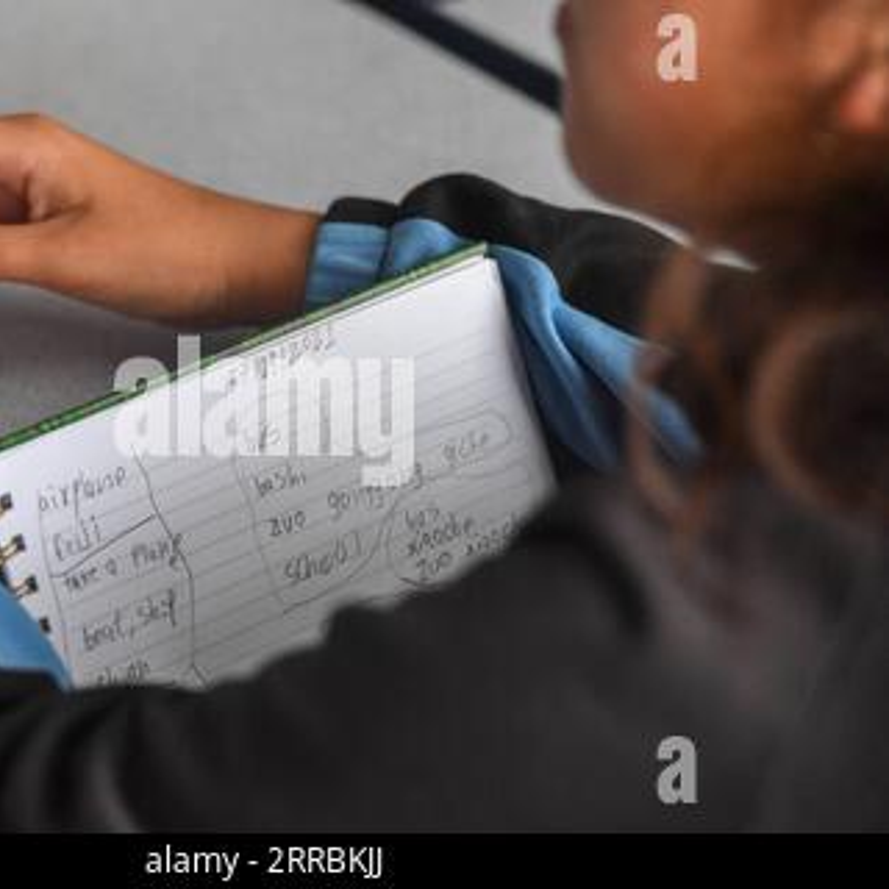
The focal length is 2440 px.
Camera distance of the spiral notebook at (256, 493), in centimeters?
Approximately 79.3 cm.

